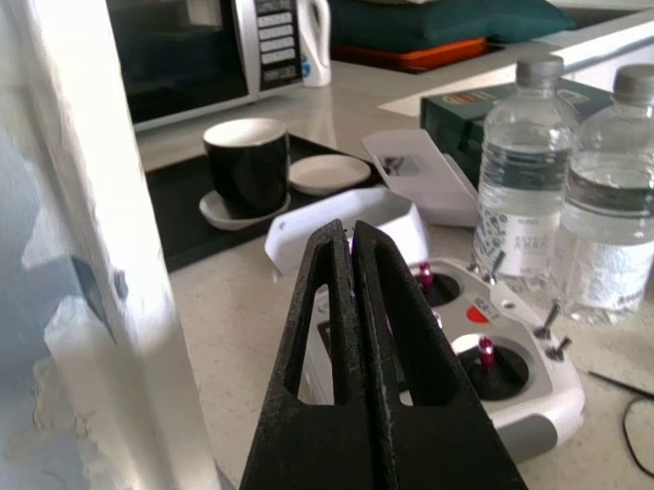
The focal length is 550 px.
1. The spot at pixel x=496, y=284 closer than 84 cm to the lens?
Yep
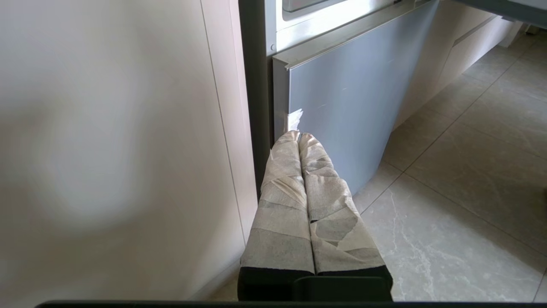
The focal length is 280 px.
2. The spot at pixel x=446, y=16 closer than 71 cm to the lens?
Nope
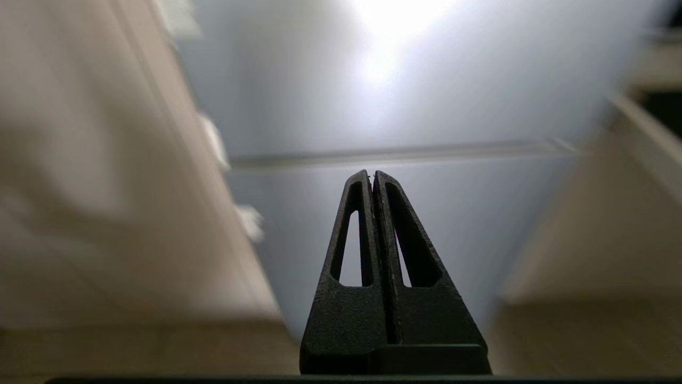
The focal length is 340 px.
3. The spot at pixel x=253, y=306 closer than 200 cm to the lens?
Yep
